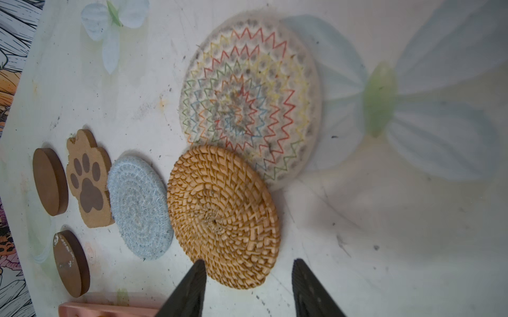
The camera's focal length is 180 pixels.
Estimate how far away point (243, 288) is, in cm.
13.6
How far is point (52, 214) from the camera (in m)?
0.309
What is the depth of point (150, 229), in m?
0.187
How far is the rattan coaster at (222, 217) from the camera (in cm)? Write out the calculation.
True size ≈ 10.6 cm
Edges: (196, 146), (250, 288)
Size in pixels = √((250 - 196)² + (288 - 146)²) = 152 px
Depth = focal length · true size / size in pixels = 180 · 10.6 / 152 = 12.6 cm
